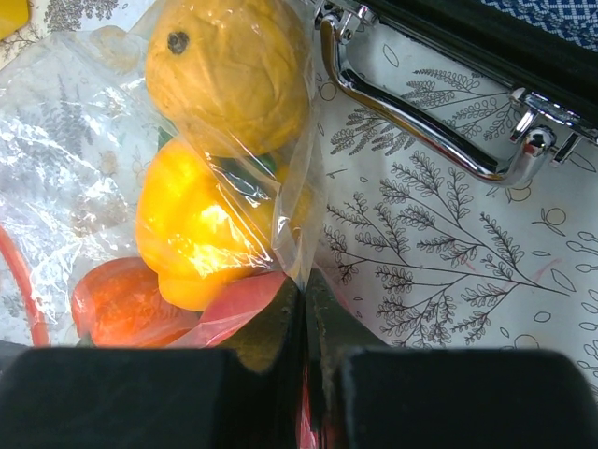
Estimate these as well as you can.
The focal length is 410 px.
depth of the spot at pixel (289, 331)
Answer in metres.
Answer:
about 0.090m
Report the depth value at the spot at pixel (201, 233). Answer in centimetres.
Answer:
about 16.7cm
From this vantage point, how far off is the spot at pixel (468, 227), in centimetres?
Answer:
about 17.5cm
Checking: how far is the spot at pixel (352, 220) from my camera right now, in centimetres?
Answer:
about 20.4cm
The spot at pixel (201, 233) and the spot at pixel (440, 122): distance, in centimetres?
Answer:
about 11.1cm
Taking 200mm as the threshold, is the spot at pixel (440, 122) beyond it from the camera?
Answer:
no
